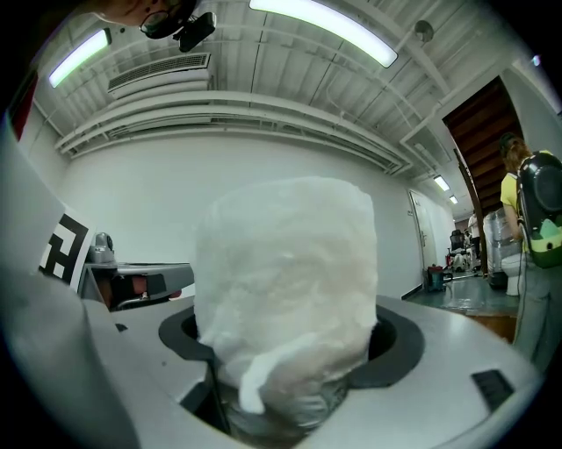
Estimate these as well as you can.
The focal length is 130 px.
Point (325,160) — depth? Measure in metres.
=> Roughly 1.688 m from the viewpoint.
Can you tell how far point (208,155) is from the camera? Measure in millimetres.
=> Looks like 1268 mm.
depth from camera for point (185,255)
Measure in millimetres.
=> Roughly 1031 mm.
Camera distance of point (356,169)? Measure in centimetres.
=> I'd say 184.7 cm.
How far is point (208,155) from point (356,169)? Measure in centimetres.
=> 207.0 cm or so.
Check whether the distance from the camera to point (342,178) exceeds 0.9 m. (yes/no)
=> yes
